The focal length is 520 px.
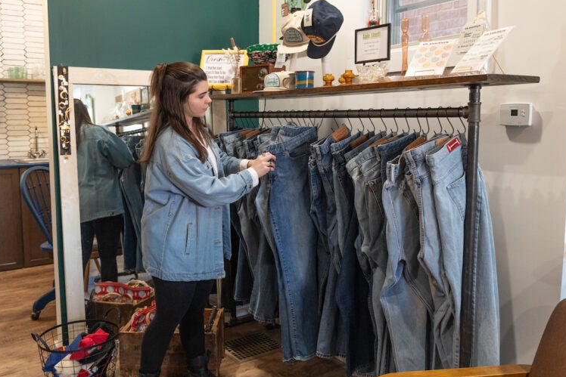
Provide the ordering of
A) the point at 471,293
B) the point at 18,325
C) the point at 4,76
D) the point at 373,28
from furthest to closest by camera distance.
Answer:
the point at 4,76, the point at 18,325, the point at 373,28, the point at 471,293

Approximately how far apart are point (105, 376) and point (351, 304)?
1.22 metres

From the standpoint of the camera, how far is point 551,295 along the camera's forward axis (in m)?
1.81

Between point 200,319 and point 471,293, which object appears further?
point 200,319

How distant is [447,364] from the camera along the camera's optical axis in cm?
177

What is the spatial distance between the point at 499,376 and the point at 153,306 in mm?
1648

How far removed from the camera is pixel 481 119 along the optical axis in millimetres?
1993

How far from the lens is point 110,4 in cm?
290

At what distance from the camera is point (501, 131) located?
6.32 feet

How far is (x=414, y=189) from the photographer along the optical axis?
1.70 meters

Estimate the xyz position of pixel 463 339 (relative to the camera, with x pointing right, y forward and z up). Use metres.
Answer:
(0.58, 1.68, -0.49)

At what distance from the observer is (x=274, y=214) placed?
222cm

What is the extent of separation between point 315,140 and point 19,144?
3.63 metres

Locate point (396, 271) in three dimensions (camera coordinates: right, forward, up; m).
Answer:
(0.39, 1.78, -0.29)

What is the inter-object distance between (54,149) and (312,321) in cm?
166

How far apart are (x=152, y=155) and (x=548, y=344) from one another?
4.86 ft

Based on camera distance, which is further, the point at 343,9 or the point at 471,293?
the point at 343,9

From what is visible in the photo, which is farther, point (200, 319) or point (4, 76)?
point (4, 76)

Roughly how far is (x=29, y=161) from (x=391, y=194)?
3844 mm

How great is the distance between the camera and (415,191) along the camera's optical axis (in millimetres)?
1696

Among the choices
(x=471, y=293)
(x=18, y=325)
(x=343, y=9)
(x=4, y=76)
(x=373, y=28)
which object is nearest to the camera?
(x=471, y=293)

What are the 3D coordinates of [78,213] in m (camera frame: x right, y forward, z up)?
(-1.13, 2.86, -0.14)

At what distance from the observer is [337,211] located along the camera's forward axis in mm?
2037
